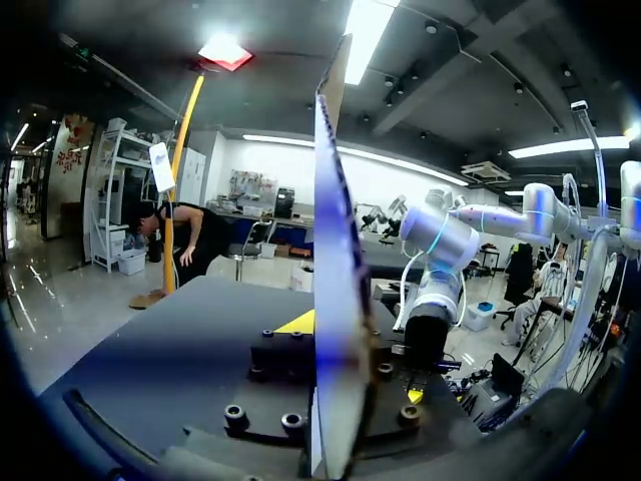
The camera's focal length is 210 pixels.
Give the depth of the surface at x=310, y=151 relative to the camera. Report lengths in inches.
188.7 inches
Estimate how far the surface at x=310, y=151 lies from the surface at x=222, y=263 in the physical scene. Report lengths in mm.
3234 millimetres
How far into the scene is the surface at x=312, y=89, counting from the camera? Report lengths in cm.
320.4 centimetres
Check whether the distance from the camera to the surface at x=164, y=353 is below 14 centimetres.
No
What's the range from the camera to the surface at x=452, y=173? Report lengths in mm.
4758 millimetres
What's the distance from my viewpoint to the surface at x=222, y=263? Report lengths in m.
3.190 metres
